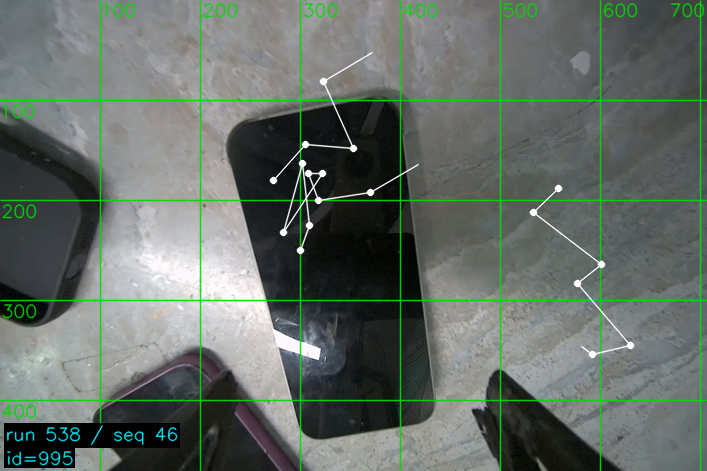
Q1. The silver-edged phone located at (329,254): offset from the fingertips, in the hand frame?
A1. left 1.1 centimeters, up 2.6 centimeters and forward 4.0 centimeters

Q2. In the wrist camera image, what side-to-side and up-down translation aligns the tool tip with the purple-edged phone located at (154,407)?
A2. left 10.4 centimeters and down 4.8 centimeters

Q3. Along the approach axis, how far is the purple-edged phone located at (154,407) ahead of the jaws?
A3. 2.4 centimeters

